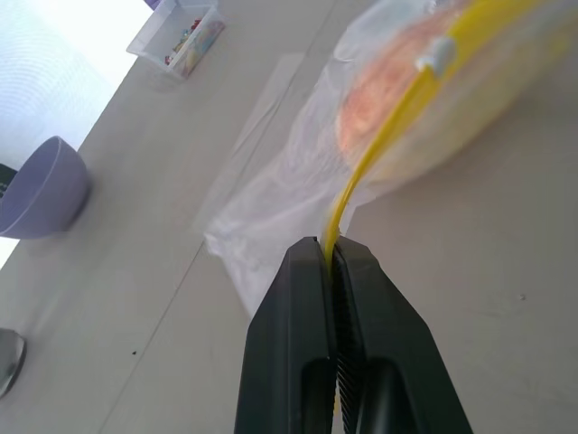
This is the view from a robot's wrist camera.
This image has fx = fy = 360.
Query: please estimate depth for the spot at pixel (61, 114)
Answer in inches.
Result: About 28.5 inches.
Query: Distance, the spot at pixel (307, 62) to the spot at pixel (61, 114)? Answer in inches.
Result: About 25.5 inches.
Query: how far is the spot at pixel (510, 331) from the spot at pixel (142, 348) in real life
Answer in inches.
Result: About 9.1 inches.
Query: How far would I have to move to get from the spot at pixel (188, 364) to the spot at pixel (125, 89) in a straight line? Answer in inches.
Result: About 18.8 inches.
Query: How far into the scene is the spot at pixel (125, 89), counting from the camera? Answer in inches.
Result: About 21.7 inches.
